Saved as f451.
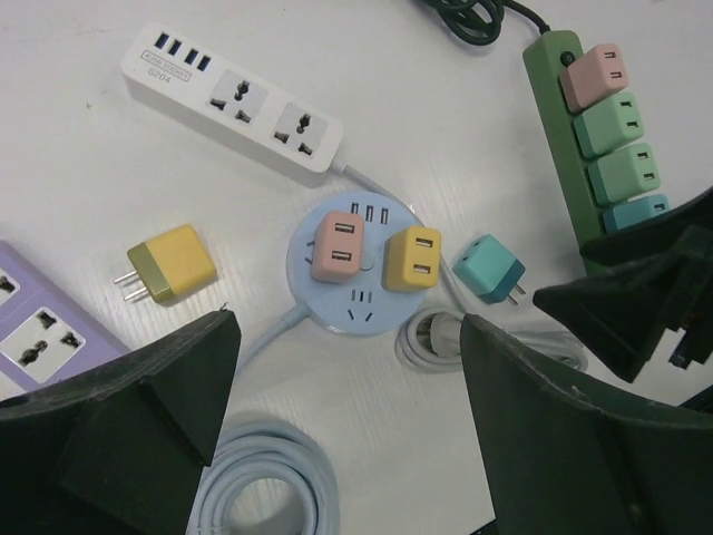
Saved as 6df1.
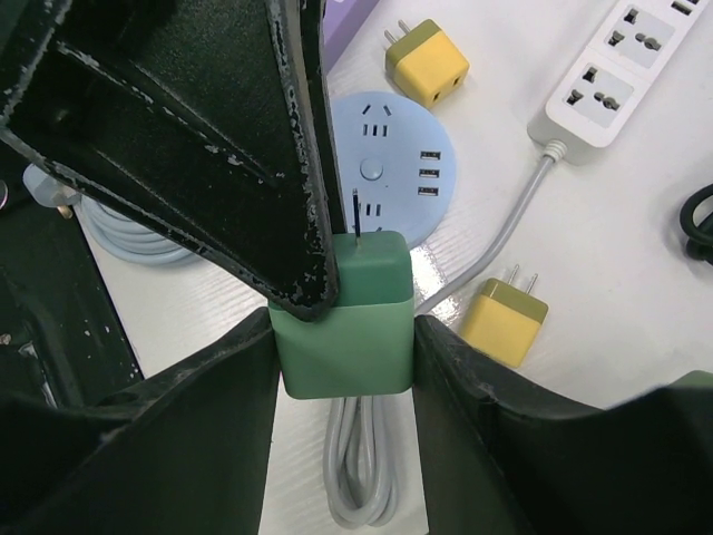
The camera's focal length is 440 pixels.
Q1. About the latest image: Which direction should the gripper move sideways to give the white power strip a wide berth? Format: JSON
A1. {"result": "left"}

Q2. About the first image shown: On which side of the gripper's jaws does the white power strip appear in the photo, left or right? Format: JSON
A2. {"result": "left"}

